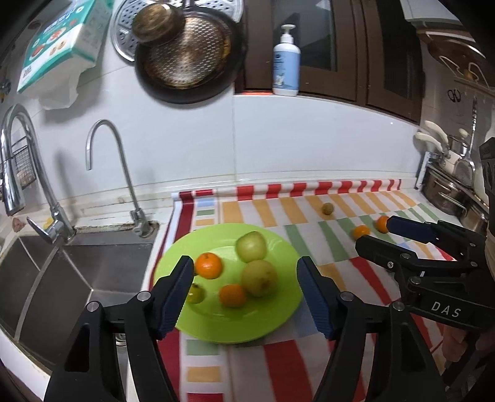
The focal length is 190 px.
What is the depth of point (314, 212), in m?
0.420
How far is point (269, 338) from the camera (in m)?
0.193
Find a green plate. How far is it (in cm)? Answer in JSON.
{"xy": [208, 321], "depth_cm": 20.1}
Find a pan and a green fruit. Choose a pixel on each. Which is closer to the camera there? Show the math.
Pan: at (189, 69), depth ≈ 26.8 cm
Green fruit: at (258, 278), depth ≈ 22.0 cm
Comparison: 22.0 < 26.8
Closer: green fruit
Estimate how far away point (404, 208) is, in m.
0.424
